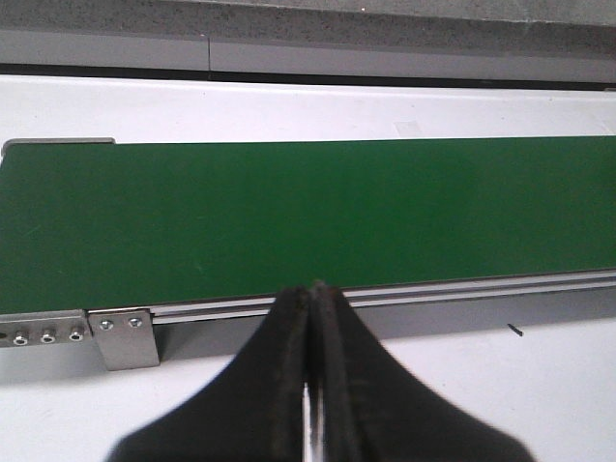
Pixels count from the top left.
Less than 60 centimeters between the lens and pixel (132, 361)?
Yes.
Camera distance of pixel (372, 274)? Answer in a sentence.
The distance from the camera to pixel (372, 274) is 31.8 centimeters.
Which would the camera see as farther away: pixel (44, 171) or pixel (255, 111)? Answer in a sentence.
Seen from the camera, of pixel (44, 171) and pixel (255, 111) the further one is pixel (255, 111).
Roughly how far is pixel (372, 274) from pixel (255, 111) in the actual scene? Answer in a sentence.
A straight line from pixel (372, 274) to pixel (255, 111) would be 29.5 centimeters long.
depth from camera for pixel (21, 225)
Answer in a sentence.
The distance between the lens and pixel (21, 225) is 31.1 centimeters.
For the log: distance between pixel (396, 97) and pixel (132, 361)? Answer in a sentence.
The vector from pixel (396, 97) to pixel (132, 361) has a length of 43.8 centimeters.
